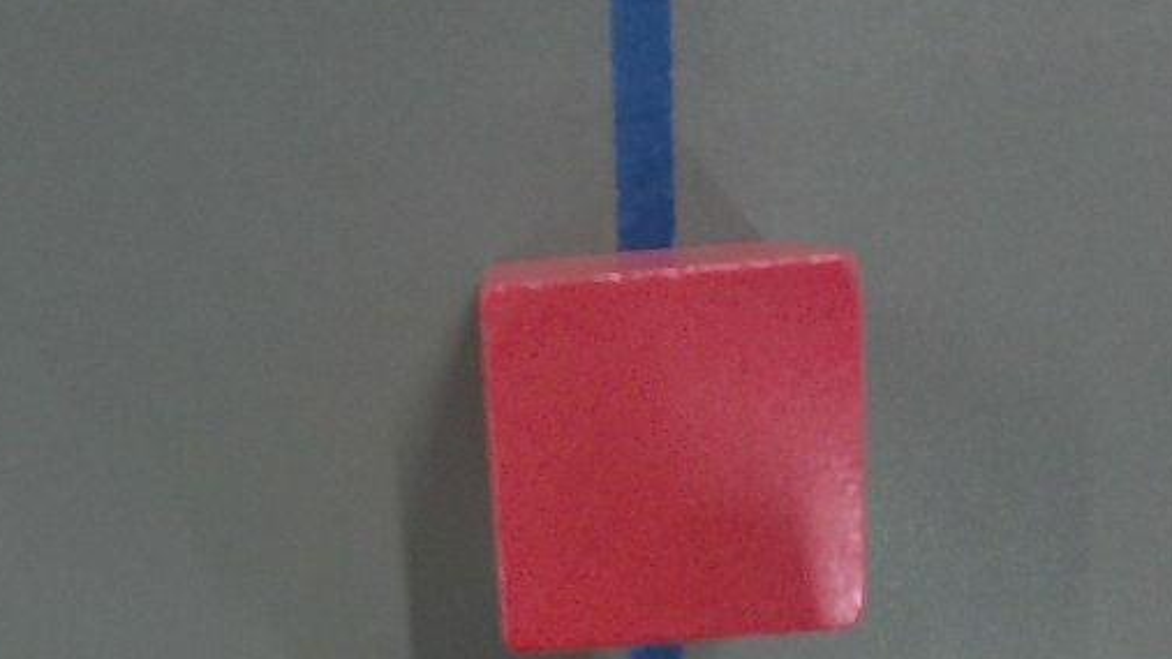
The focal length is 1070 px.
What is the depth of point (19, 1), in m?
0.18
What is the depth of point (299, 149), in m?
0.18
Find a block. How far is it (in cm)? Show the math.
Location: (676, 389)
Edges: (490, 458), (863, 433)
Apparent size = √((863 - 490)² + (458 - 433)²) = 374 px
True size ≈ 4.8 cm
Distance from the camera = focal length × true size / apparent size = 1070 × 4.8 / 374 = 13.7 cm
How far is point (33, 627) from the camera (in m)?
0.20
